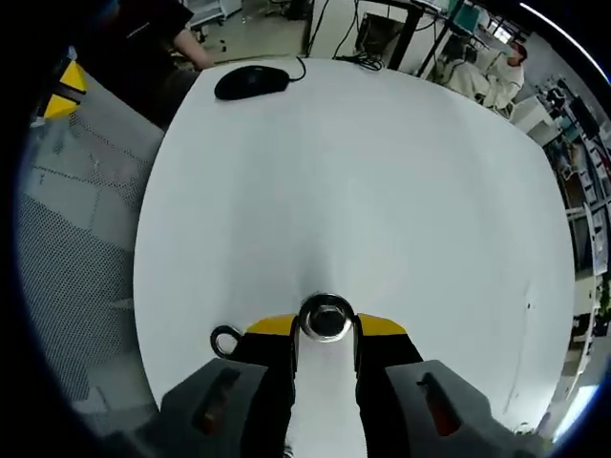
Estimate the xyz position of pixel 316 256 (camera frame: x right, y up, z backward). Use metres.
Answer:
(-0.002, -0.026, -0.185)

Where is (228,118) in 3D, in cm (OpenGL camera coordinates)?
(-12.1, 14.6, -22.3)

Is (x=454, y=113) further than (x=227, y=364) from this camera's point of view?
Yes

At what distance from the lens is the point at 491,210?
0.229m

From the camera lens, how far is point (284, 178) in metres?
0.204

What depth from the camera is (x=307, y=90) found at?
0.251 metres

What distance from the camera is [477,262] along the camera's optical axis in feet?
0.659

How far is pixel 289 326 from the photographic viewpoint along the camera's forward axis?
92 mm

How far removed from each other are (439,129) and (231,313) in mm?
383

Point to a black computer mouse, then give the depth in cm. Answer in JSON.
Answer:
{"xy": [250, 84], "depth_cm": 22.4}

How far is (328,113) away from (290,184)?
123mm

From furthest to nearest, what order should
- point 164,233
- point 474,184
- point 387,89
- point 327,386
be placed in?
point 387,89 > point 474,184 > point 164,233 > point 327,386

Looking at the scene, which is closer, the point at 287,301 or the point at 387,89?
the point at 287,301

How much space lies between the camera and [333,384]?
0.492 ft

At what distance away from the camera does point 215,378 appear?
0.146 feet

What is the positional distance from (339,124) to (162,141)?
254mm

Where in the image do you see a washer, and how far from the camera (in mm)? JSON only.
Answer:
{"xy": [325, 318], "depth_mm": 118}

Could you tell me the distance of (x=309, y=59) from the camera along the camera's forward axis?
28.4cm

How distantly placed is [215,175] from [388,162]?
0.201 m
